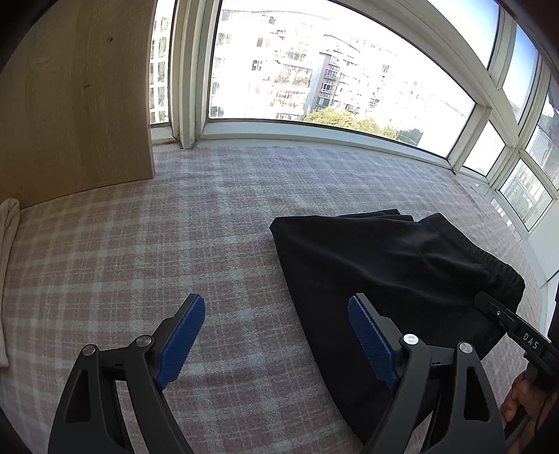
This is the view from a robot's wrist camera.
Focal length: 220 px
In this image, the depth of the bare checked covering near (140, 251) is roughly 7.1 in.
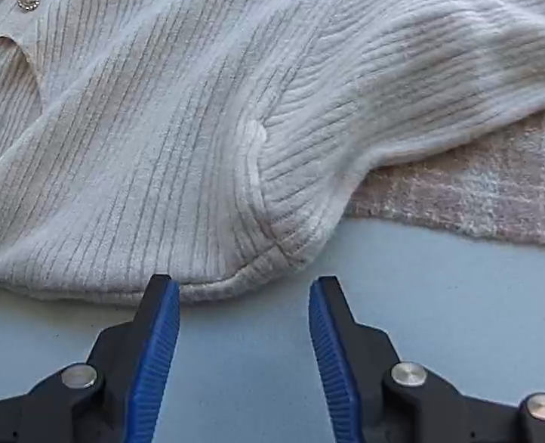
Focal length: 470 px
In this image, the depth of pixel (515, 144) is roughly 5.1 in.
